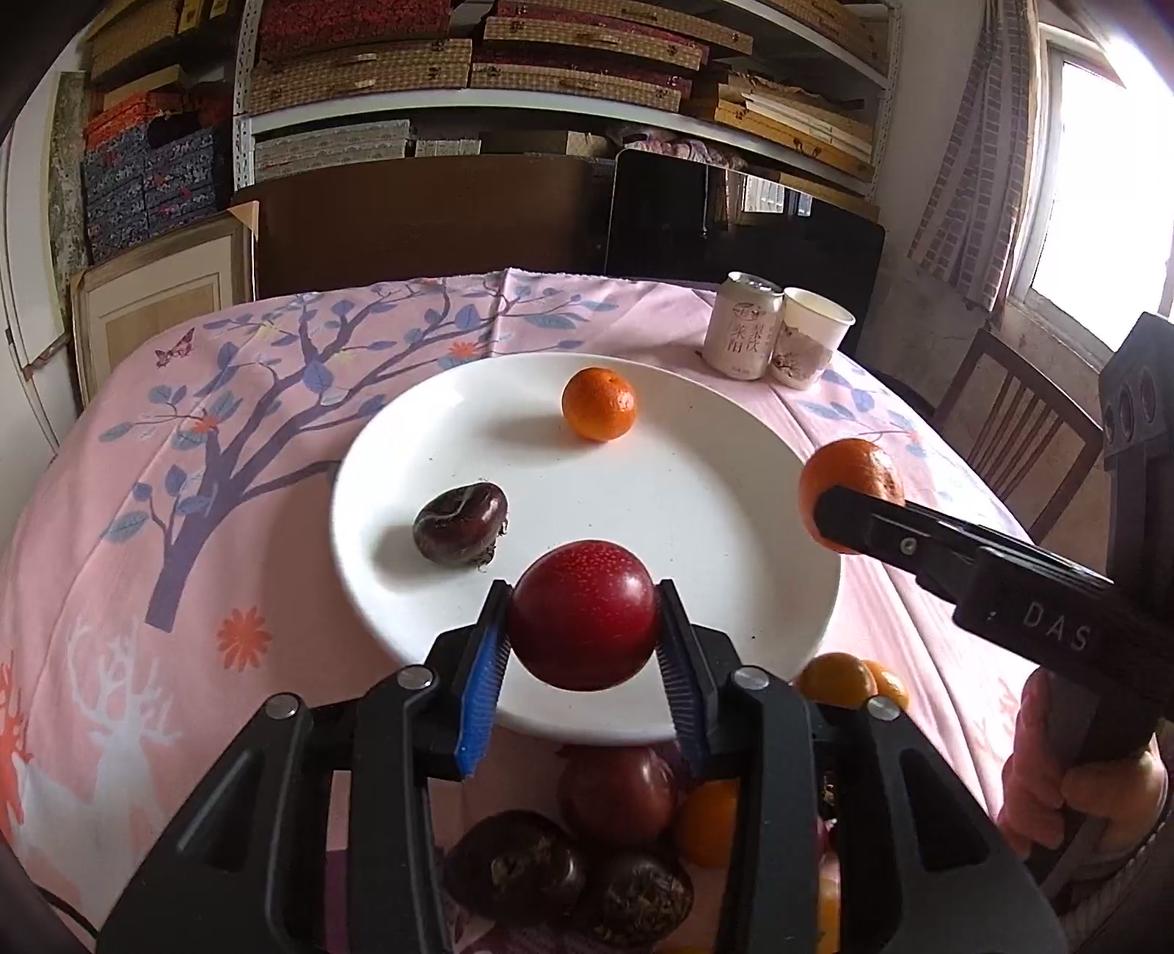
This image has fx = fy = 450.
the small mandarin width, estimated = 4.8 cm
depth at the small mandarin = 26.4 cm
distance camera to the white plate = 25.2 cm
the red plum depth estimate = 9.8 cm
